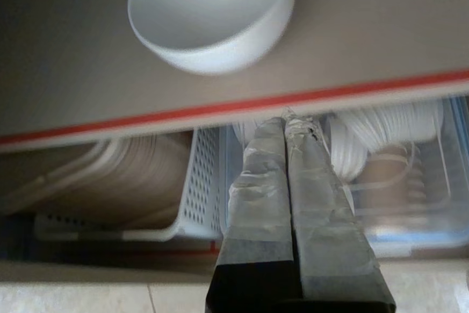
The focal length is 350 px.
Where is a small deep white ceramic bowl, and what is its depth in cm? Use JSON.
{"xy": [214, 9], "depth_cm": 28.1}
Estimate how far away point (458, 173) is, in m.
0.387
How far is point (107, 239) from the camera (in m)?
0.525
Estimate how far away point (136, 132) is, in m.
0.287
